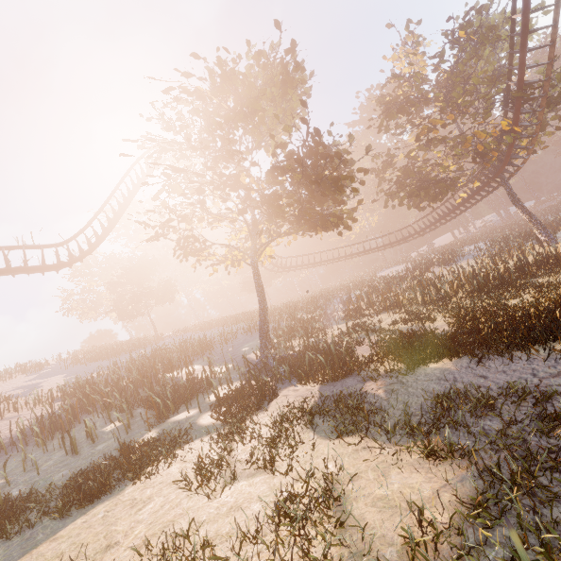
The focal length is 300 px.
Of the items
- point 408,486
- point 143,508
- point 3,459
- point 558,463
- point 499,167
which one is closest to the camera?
point 558,463

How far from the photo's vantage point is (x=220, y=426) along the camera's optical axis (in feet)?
31.7

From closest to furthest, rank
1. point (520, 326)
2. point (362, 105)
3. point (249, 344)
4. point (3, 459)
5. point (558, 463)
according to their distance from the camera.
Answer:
point (558, 463)
point (520, 326)
point (3, 459)
point (249, 344)
point (362, 105)

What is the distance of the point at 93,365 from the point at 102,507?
28.2 metres

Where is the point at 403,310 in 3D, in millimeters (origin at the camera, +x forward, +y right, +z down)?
(18530, 7607, 1813)

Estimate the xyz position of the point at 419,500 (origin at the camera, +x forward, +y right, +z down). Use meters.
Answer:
(4.40, 2.03, 3.18)

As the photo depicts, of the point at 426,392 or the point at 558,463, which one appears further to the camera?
the point at 426,392

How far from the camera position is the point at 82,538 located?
20.7 ft

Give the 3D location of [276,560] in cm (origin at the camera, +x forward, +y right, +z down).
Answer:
(428, -6, 391)

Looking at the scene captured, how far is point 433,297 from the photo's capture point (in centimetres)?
1686

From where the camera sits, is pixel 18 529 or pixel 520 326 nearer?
pixel 18 529

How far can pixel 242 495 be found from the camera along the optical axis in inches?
235

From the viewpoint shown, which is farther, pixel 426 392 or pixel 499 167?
pixel 499 167

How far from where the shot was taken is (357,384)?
9421 mm

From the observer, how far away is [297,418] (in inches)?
333

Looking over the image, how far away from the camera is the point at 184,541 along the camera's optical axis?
4.83 metres

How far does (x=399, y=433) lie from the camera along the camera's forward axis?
6.17 meters

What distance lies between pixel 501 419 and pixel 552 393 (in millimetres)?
1069

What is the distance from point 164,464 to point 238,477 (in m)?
3.09

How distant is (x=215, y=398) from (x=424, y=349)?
7581mm

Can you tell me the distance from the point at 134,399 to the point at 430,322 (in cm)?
1385

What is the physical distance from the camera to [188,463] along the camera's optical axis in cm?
800

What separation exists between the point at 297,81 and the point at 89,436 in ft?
59.2
